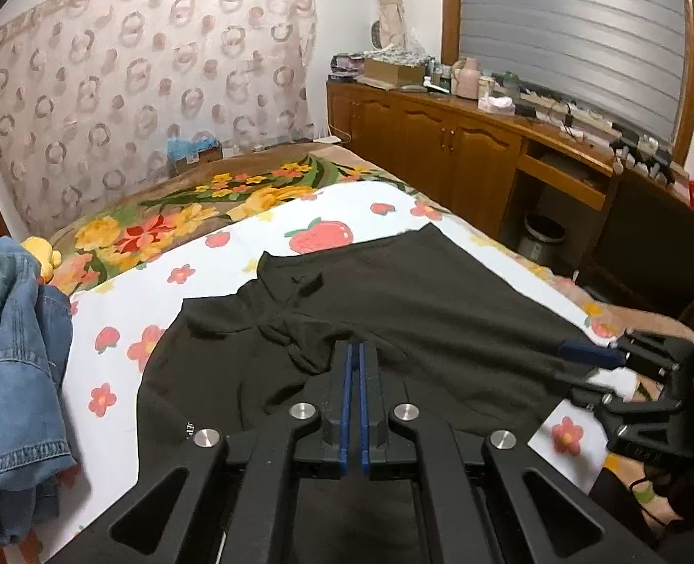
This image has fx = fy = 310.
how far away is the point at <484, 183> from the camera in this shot Approx. 124.4cm.
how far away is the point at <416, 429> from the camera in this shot Approx. 7.2cm.
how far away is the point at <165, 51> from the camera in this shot Approx. 118.6cm.
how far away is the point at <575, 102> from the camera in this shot Approx. 100.1cm.
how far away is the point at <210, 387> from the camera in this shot Approx. 21.1cm.
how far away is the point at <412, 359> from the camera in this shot Approx. 22.5cm.
